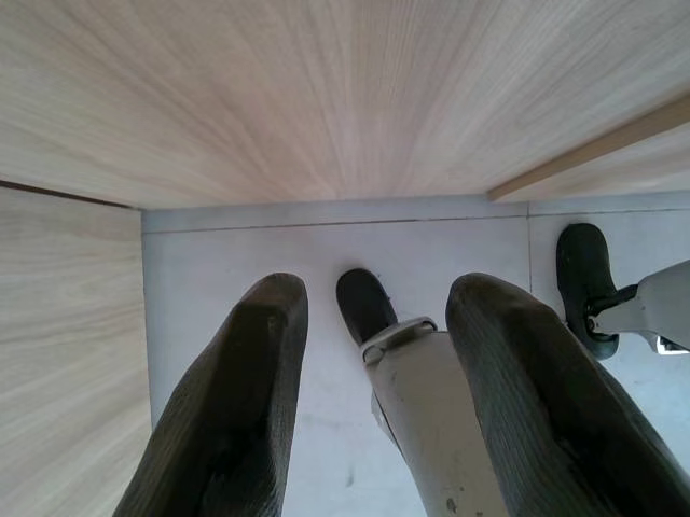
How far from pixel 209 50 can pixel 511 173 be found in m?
0.373

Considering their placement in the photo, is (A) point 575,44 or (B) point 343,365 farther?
(B) point 343,365

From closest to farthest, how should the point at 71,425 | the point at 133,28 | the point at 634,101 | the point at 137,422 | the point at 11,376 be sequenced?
the point at 133,28
the point at 634,101
the point at 11,376
the point at 71,425
the point at 137,422

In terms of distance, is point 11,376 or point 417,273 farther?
point 417,273

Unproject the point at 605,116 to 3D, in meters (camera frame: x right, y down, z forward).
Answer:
(0.160, -0.088, 0.271)

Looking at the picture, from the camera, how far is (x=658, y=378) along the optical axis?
2.151ft

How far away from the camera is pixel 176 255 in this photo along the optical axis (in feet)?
2.181

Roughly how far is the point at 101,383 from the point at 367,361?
37.5 cm

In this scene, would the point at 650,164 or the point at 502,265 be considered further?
the point at 502,265

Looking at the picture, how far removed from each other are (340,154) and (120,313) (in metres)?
0.406

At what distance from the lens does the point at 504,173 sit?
1.521 ft

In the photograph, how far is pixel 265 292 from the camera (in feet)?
0.276

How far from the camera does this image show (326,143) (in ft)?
1.044

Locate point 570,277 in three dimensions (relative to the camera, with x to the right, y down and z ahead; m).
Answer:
(0.326, 0.030, 0.642)

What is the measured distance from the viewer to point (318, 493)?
68.0 cm

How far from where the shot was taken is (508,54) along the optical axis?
182mm

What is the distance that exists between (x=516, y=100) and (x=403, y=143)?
101 millimetres

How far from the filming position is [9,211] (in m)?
0.406

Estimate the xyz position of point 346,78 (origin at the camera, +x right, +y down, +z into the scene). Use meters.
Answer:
(-0.001, -0.083, 0.202)

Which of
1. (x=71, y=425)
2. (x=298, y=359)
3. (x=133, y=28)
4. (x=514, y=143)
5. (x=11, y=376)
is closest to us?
(x=298, y=359)

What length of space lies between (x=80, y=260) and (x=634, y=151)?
555 millimetres

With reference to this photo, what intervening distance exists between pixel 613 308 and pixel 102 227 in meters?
0.666

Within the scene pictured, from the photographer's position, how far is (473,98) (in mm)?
235
